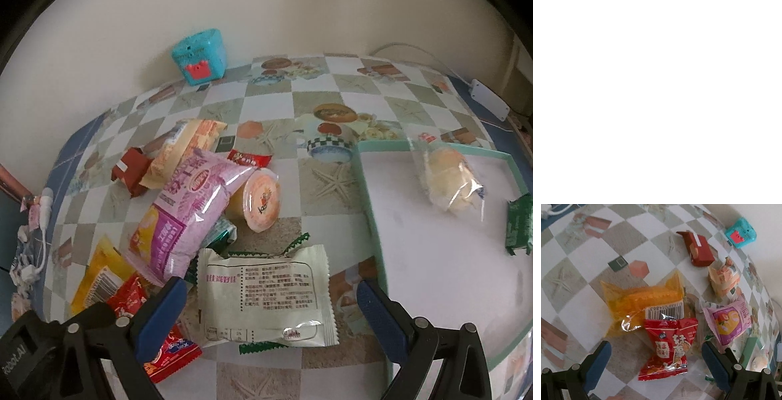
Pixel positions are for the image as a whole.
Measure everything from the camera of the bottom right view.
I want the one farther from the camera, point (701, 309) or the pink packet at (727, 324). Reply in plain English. Point (701, 309) is further away.
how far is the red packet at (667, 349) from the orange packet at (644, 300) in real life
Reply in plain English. Roughly 5 cm in a straight line.
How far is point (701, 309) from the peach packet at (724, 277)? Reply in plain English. About 7 cm.
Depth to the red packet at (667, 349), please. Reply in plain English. 11 cm.
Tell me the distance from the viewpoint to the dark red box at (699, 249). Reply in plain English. The dark red box at (699, 249) sits about 19 cm away.
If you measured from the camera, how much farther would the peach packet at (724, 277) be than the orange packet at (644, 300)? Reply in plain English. 7 cm behind.
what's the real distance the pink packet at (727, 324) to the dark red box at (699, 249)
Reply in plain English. About 13 cm apart.
